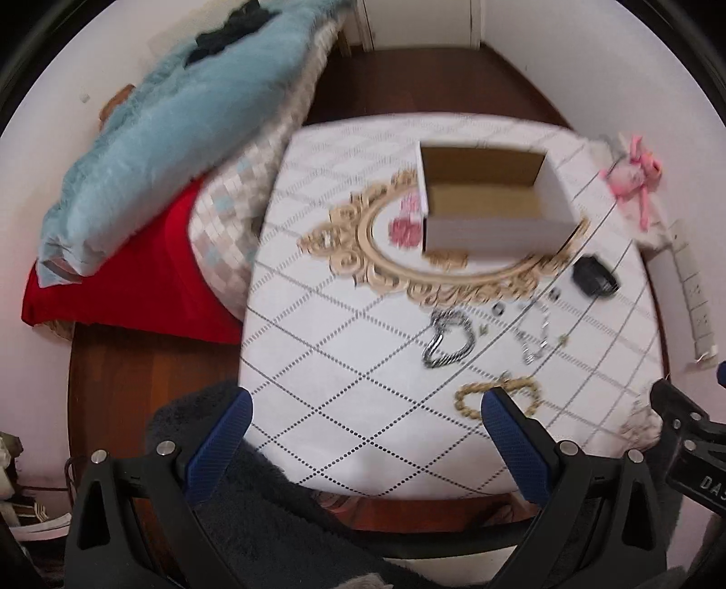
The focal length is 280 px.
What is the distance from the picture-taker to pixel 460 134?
0.38 metres

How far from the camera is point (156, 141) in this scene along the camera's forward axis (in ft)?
0.93

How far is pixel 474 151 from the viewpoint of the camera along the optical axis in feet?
0.93

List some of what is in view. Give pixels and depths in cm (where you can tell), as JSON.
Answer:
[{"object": "wooden bead bracelet", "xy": [519, 383]}, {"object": "thin silver chain", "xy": [533, 330]}, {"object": "black wristband", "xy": [595, 276], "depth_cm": 23.6}, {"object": "patterned table", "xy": [344, 362], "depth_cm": 28.6}, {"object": "silver chain bracelet", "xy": [447, 340]}, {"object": "dark fuzzy chair", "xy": [282, 512], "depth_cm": 20.3}]

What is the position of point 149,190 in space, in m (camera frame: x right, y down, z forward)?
(-0.319, -0.175, 0.293)

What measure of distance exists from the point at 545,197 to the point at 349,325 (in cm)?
30.2

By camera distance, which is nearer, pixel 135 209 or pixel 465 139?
pixel 135 209

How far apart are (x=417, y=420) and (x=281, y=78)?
650mm

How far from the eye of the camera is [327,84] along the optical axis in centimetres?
128.6

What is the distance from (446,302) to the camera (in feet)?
0.95

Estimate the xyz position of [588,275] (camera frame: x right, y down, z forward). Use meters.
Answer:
(0.256, -0.038, 0.243)

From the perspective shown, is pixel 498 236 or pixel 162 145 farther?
pixel 162 145

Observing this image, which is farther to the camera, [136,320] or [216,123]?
[136,320]

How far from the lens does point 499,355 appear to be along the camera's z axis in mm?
261

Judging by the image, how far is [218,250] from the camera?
0.36 metres

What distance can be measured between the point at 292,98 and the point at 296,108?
44 millimetres

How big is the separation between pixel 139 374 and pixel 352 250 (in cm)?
107.8

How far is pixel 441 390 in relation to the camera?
261 mm
